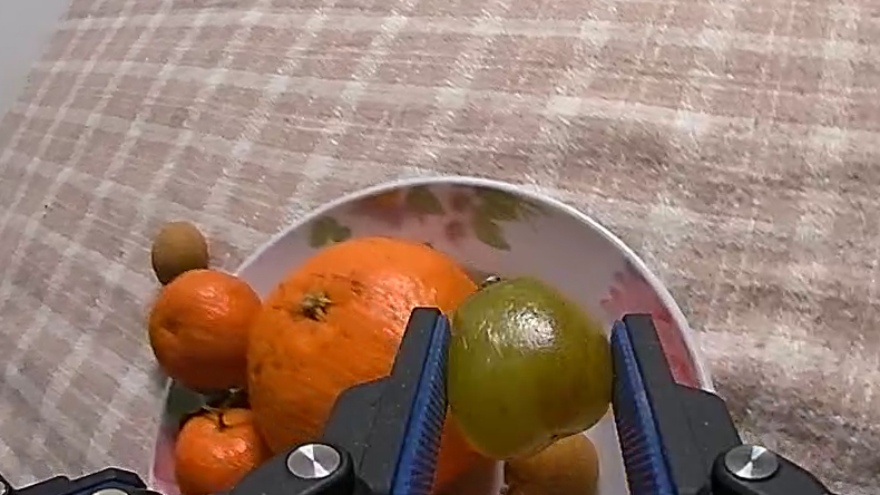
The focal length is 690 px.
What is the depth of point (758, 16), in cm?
25.0
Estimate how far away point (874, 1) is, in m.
0.236
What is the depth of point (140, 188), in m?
0.313
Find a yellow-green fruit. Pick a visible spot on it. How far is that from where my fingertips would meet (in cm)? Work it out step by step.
Where the fingertips would meet: pixel (527, 347), depth ≈ 12.9 cm
Yellow-green fruit: pixel (527, 357), depth ≈ 11.2 cm
Forward = object depth - fingertip depth = 11.2 - 12.9 = -1.7 cm
Right of the fingertips ≈ 0.0 cm
Down from the fingertips ≈ -0.3 cm
Straight-line distance = sqrt(forward^2 + right^2 + down^2) = sqrt((-1.7)^2 + 0.0^2 + (-0.3)^2) = 1.7 cm
